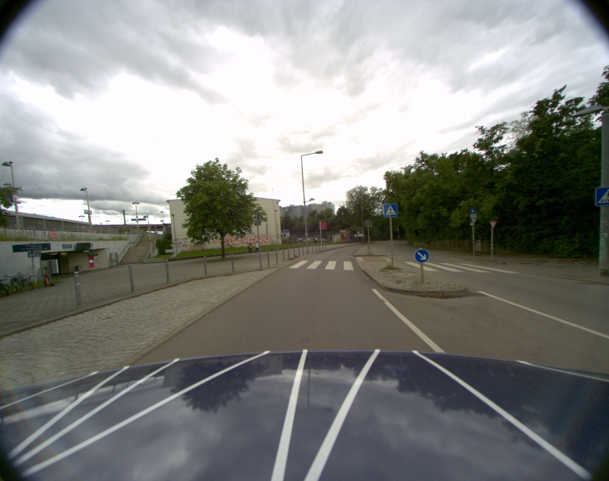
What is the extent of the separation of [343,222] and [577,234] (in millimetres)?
59237

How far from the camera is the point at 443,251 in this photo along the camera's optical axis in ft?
72.7

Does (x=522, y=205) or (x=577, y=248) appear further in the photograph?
(x=522, y=205)

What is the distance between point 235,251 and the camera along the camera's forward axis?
3175 centimetres

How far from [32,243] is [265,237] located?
27283 mm

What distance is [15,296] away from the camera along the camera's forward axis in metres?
11.2

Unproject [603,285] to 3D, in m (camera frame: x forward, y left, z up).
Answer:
(6.81, -9.47, -1.35)

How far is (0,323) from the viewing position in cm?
548

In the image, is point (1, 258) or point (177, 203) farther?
point (177, 203)

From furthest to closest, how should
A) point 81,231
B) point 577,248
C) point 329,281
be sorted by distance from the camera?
point 81,231 → point 577,248 → point 329,281

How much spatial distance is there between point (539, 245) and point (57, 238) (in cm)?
4123

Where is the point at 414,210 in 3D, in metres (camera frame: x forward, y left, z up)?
(26.15, -13.34, 4.01)

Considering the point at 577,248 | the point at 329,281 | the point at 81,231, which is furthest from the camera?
the point at 81,231

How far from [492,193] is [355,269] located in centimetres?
1551

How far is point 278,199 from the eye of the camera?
135 ft

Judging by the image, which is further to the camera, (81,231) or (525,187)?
(81,231)

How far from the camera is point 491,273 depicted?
1018 cm

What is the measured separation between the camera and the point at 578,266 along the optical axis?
10.2 metres

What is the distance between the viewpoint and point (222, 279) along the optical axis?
9.35 m

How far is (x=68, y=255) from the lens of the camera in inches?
960

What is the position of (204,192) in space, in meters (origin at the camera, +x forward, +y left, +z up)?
(20.63, 9.73, 4.88)

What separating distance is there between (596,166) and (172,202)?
43370 millimetres

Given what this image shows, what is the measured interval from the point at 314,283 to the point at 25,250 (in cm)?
2023
